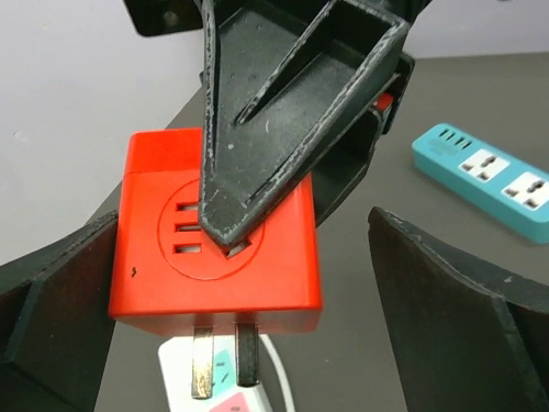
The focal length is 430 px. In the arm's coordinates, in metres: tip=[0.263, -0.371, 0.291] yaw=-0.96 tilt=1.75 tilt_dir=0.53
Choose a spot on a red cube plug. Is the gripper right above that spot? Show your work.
Red cube plug: pixel (177, 284)
Spot straight below the gripper: (249, 219)
Offset right in the image ≈ -0.014 m
Offset up in the image ≈ -0.033 m
Image right, in the arm's axes = (cos(yaw), sin(yaw)) = (cos(-0.96), sin(-0.96)) = (0.574, -0.819)
Image up, in the arm's axes = (-sin(yaw), cos(yaw)) = (0.819, 0.574)
Move = offset right · image right + offset up · image up = -0.014 · (0.574, -0.819) + (-0.033) · (0.819, 0.574) = (-0.035, -0.007) m
New position = tip + move = (0.263, -0.371) + (-0.035, -0.007) = (0.228, -0.378) m
Length of the move = √((-0.035)² + (-0.007)²) = 0.036 m
Lined up (within 0.02 m)? 0.036 ≥ 0.02, so no
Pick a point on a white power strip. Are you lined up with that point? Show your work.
White power strip: pixel (235, 405)
Spot straight below the gripper: (249, 219)
Offset right in the image ≈ -0.120 m
Offset up in the image ≈ 0.045 m (as if seen from straight overhead; perspective puts the point's pixel below the landing spot)
Image right, in the arm's axes = (cos(yaw), sin(yaw)) = (cos(-0.96), sin(-0.96)) = (0.574, -0.819)
Image up, in the arm's axes = (-sin(yaw), cos(yaw)) = (0.819, 0.574)
Move = offset right · image right + offset up · image up = -0.120 · (0.574, -0.819) + 0.045 · (0.819, 0.574) = (-0.032, 0.124) m
New position = tip + move = (0.263, -0.371) + (-0.032, 0.124) = (0.231, -0.247) m
Length of the move = √((-0.032)² + 0.124²) = 0.128 m
Lined up (within 0.02 m)? 0.128 ≥ 0.02, so no
